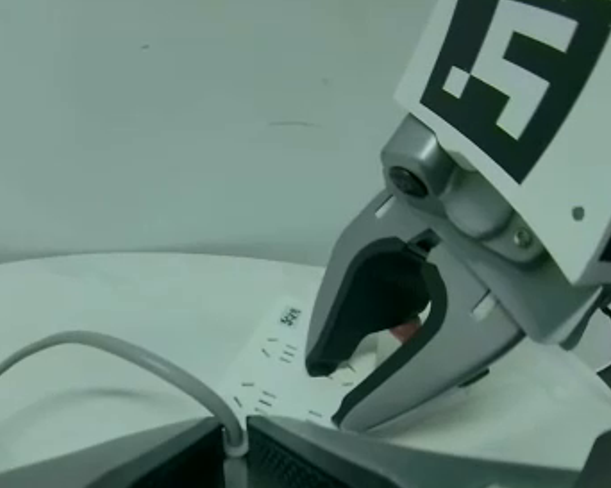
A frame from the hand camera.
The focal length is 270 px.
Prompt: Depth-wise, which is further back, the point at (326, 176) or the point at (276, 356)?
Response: Between the point at (326, 176) and the point at (276, 356), the one lying at greater depth is the point at (326, 176).

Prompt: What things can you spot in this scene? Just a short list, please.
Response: two grippers, a cable, a square marker, a white table, a white marked sheet or board

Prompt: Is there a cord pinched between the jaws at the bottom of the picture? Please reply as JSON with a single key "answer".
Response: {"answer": "yes"}

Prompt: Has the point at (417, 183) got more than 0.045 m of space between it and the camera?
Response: Yes

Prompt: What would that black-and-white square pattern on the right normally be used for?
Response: helping cameras track position

